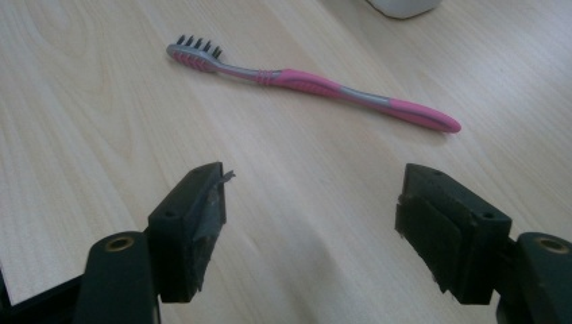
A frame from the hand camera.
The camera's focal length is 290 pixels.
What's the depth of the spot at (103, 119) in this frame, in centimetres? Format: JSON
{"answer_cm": 15.9}
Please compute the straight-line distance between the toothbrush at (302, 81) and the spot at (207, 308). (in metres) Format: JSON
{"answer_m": 0.132}
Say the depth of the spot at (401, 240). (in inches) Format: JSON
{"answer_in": 6.1}
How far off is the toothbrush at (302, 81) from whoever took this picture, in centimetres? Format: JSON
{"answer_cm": 17.9}
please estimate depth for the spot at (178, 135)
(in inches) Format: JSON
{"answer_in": 6.4}
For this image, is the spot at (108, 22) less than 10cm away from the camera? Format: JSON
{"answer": false}
